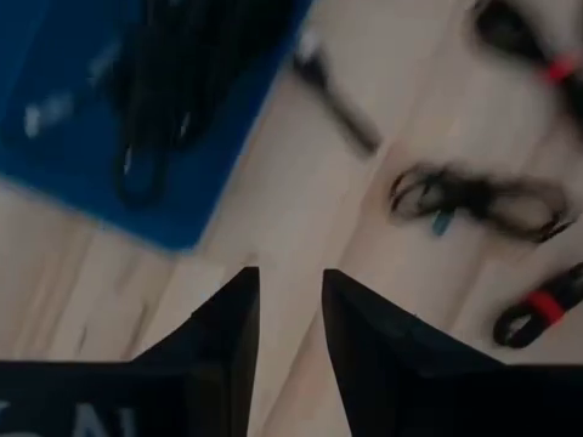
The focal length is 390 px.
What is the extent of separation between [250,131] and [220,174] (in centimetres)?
4.4

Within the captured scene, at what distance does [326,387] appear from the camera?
381mm

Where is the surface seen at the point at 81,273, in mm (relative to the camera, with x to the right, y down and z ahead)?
(-175, 46, 314)

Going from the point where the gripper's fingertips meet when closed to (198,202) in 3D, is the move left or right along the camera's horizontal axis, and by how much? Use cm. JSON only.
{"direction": "left", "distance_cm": 8.0}

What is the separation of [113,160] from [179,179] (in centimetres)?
5.4

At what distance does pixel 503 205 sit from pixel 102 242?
14.51 inches

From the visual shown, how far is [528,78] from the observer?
1.249 feet

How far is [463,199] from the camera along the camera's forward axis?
364 millimetres

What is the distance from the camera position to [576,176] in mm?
408

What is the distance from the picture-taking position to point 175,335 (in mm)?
66

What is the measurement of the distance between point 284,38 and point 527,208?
283 mm

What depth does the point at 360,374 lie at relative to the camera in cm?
8.0

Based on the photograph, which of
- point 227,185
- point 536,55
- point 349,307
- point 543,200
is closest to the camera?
point 349,307

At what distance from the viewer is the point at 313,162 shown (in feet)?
1.134

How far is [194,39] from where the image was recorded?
28.2 cm

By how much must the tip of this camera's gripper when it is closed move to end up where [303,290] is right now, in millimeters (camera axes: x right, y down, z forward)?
(8, 46, 251)

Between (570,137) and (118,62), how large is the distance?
0.418 meters

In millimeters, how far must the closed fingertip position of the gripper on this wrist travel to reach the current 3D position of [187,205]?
234

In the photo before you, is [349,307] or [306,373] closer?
[349,307]

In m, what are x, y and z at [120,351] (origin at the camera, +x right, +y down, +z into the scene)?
(-0.149, 0.116, 0.330)

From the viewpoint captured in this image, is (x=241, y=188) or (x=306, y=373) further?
(x=306, y=373)

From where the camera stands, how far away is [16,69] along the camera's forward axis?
282 millimetres

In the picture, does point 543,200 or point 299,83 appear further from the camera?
point 543,200

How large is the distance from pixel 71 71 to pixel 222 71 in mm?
119

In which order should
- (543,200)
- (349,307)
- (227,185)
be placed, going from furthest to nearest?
(543,200) → (227,185) → (349,307)

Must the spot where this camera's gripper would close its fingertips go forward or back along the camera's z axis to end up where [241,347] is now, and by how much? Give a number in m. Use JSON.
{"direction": "back", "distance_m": 0.044}

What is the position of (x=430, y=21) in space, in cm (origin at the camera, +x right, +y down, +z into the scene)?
(12.0, -17.2, 35.1)
